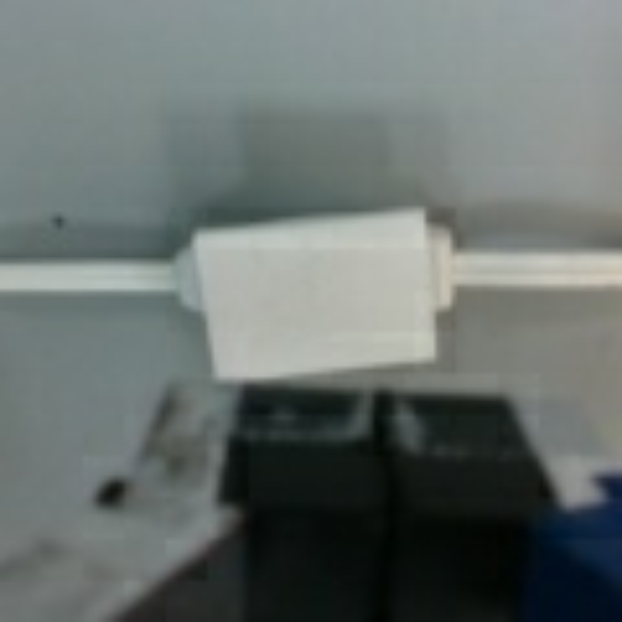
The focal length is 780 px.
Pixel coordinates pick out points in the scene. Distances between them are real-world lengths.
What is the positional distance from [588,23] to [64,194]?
113 millimetres

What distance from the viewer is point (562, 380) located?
0.177m

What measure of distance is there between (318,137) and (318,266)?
0.033m

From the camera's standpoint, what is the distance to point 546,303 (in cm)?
17.1

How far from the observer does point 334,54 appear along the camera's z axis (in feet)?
0.518

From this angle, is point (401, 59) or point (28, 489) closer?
point (401, 59)

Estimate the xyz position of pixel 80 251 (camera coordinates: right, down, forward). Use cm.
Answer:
(-5.8, -1.9, 17.8)

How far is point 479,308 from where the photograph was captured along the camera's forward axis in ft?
0.568

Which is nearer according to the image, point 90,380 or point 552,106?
point 552,106

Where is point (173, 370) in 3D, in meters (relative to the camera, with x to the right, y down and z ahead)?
(-0.039, 0.008, 0.189)

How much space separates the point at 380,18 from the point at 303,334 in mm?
64

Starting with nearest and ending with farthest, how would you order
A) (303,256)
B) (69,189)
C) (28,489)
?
(303,256) → (69,189) → (28,489)

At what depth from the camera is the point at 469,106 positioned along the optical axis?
0.158 meters

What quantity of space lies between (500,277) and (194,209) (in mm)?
67

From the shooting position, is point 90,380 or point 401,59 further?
point 90,380

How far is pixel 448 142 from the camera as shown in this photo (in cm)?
16.0

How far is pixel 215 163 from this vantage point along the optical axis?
168 mm

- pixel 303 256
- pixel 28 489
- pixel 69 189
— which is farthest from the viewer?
pixel 28 489

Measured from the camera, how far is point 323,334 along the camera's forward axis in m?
0.152

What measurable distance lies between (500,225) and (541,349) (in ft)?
0.101

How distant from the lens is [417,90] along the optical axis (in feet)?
0.519

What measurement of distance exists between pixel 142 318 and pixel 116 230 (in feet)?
0.072

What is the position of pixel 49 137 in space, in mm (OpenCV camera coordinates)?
(-62, -43, 171)
